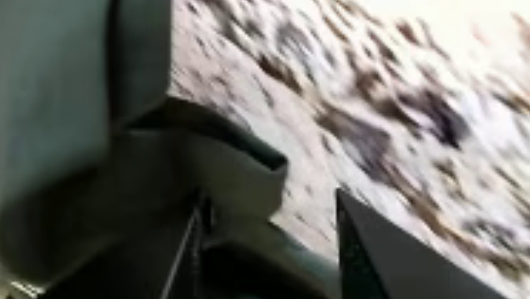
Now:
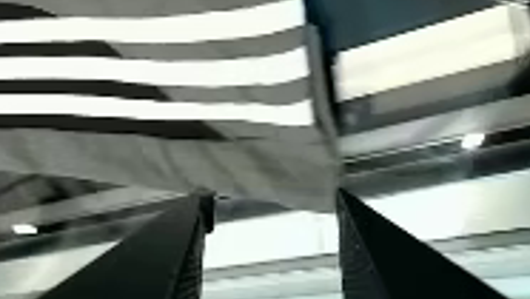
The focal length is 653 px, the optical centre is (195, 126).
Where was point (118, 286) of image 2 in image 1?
on the gripper
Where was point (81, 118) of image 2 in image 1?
out of view
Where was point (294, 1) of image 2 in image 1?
out of view
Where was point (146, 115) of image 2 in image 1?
out of view
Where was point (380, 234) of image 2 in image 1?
on the gripper
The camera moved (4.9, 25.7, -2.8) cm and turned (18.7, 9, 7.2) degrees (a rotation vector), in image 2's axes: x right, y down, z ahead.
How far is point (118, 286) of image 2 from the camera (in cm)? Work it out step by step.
In image 1: it moves with the camera, so can't triangulate
Estimated depth ≈ 11.1 cm
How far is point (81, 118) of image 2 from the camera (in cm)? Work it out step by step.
In image 1: out of view, so can't triangulate
Estimated depth ≈ 29.5 cm
